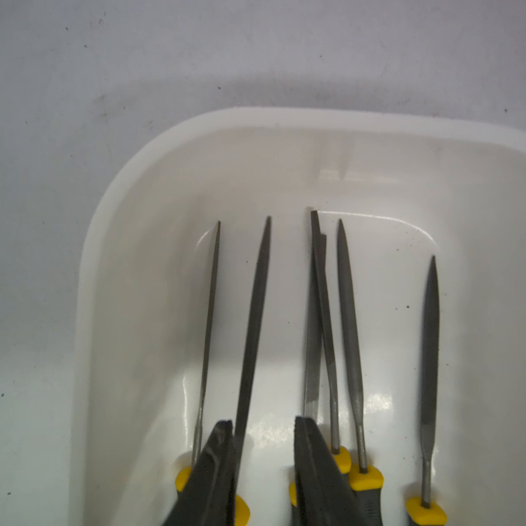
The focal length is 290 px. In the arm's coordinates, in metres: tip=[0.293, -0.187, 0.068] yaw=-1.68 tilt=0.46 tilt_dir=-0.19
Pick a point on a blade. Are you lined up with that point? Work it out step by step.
Blade: at (259, 289)
Going straight down, the gripper lands at: (252, 369)
Offset right in the picture ≈ 0.004 m
Offset up in the picture ≈ 0.038 m
Picture right, in the arm's axes = (cos(yaw), sin(yaw)) = (cos(-1.68), sin(-1.68)) = (-0.109, -0.994)
Picture up, in the arm's axes = (-sin(yaw), cos(yaw)) = (0.994, -0.109)
Move = offset right * picture right + offset up * picture up = 0.004 * (-0.109, -0.994) + 0.038 * (0.994, -0.109) = (0.037, -0.008) m
New position = tip + move = (0.293, -0.187) + (0.037, -0.008) = (0.330, -0.195) m
Length of the move = sqrt(0.037^2 + (-0.008)^2) = 0.038 m
Lined up (within 0.02 m)? 0.038 >= 0.02, so no
